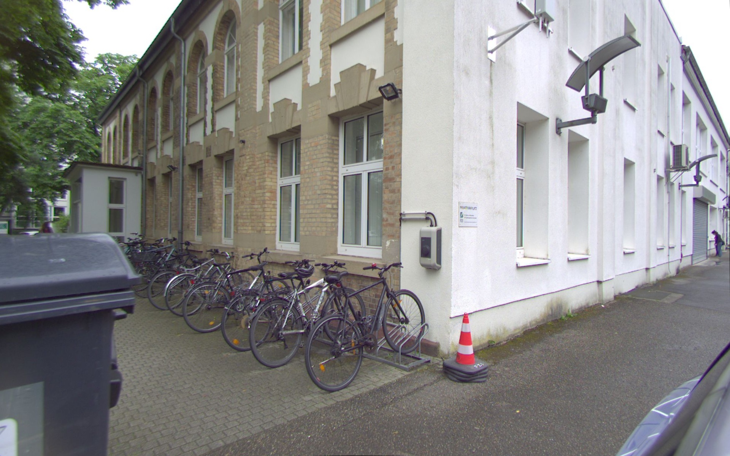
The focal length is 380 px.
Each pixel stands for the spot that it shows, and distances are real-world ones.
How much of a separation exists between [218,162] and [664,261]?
14.2 m

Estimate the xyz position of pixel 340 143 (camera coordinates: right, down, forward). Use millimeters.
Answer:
(-338, -1326, 6480)

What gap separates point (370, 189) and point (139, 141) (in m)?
13.9

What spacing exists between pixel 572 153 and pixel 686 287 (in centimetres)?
597

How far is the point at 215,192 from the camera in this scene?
33.0 ft

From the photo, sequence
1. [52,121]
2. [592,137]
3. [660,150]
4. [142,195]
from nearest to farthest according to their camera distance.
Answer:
[592,137], [660,150], [142,195], [52,121]

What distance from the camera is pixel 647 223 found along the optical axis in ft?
35.3

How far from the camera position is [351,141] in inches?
264

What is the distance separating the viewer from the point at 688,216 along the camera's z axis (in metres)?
16.8

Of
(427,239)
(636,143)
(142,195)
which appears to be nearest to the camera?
(427,239)

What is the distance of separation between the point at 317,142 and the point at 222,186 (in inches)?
187

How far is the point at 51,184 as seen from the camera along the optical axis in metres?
28.5

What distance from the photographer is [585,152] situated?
7626 mm

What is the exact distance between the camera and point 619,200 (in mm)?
8863

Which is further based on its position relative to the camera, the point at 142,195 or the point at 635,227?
the point at 142,195

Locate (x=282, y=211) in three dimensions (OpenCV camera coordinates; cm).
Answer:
(-166, -25, 809)

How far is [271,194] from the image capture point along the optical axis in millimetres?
7959

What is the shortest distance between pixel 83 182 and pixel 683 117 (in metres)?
25.6

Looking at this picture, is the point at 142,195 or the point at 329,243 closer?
the point at 329,243

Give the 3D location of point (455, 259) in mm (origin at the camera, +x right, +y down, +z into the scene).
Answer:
(1106, 401, 4376)

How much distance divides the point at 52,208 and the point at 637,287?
207 feet

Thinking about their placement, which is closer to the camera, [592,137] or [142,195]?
[592,137]

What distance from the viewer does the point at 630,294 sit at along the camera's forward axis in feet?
29.3
